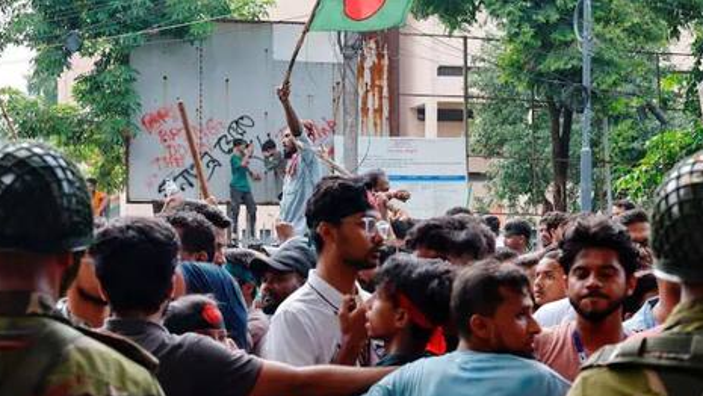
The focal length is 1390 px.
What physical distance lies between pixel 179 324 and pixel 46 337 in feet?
5.92

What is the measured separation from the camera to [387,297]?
450cm

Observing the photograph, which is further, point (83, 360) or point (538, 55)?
point (538, 55)

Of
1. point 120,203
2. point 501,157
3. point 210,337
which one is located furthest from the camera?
point 120,203

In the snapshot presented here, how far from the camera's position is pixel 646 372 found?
2.71 metres

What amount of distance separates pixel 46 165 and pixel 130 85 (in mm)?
26862

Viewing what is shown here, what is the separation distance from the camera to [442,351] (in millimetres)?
4552

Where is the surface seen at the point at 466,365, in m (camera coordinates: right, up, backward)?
(0.33, -0.48, -3.96)

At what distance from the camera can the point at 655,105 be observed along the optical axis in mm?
28910

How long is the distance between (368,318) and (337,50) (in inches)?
1018

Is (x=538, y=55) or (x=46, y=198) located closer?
(x=46, y=198)

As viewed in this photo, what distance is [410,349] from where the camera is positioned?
4.45 meters

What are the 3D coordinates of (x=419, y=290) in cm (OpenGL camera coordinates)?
(22, -30, -445)

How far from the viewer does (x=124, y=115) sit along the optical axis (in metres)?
29.3

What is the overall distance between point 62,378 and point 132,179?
90.1ft

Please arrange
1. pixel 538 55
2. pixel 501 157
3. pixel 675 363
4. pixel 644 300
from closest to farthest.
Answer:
pixel 675 363, pixel 644 300, pixel 538 55, pixel 501 157

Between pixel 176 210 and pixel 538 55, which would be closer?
pixel 176 210

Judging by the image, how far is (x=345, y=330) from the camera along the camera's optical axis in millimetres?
4562

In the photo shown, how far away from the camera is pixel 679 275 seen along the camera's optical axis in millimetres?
2765

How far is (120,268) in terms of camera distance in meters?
3.91

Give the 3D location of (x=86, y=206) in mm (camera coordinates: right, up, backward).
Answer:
(-559, -18, -2951)

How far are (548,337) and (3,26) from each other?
25975mm

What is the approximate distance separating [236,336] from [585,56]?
1991 centimetres
